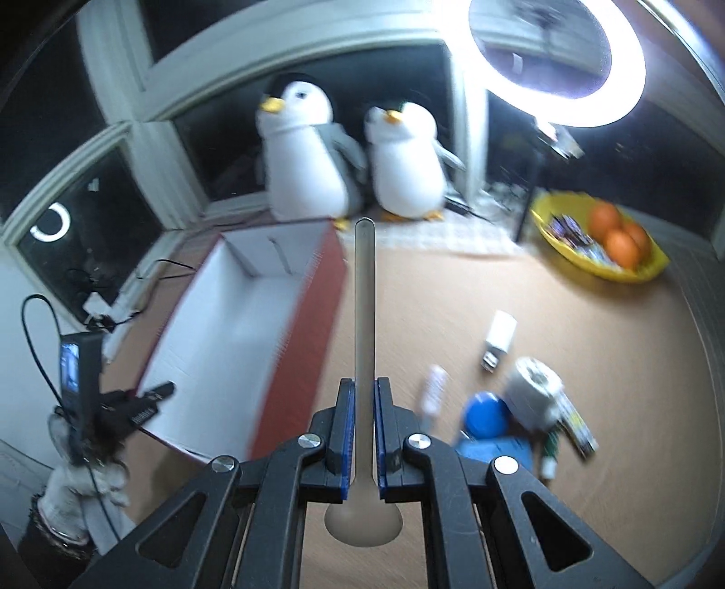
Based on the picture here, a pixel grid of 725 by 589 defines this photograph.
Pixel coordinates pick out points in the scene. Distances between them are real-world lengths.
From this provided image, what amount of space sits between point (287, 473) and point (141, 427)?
0.821 ft

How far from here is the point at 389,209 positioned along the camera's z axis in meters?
0.473

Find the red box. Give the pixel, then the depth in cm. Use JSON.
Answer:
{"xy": [236, 335], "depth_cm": 38.4}

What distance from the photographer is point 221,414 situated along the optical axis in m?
0.311

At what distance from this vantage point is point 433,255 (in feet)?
1.375

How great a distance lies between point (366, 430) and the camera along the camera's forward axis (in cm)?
12.3

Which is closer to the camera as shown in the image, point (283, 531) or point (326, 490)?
point (283, 531)

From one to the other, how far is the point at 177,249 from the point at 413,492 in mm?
762

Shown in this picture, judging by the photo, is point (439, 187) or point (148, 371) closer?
point (148, 371)

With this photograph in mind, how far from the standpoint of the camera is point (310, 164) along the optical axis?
1.343ft

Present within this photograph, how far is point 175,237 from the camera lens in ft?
2.083

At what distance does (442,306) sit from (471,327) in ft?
0.159

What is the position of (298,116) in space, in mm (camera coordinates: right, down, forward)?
(-103, -315, 354)

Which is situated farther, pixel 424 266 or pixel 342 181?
pixel 342 181

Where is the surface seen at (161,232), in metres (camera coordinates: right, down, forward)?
(-0.581, -0.236, 0.624)

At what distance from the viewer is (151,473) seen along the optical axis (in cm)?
26.2

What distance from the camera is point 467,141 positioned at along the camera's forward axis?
0.400 meters

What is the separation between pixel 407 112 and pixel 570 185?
389 millimetres
